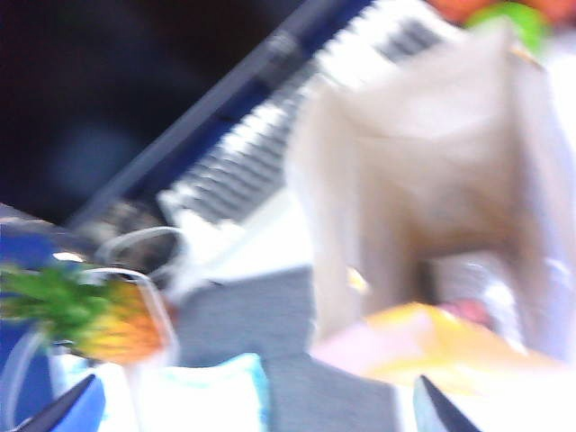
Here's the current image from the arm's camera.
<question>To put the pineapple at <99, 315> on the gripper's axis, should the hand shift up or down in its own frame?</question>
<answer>down</answer>
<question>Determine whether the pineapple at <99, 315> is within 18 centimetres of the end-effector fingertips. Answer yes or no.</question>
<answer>no</answer>
